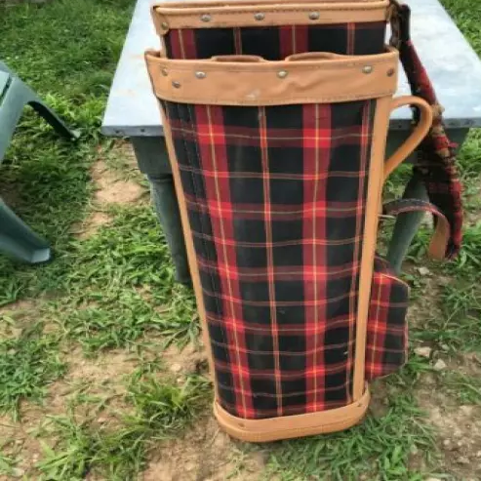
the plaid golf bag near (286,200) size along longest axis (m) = 0.8
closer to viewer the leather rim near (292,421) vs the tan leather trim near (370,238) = tan leather trim
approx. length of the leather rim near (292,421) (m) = 0.3
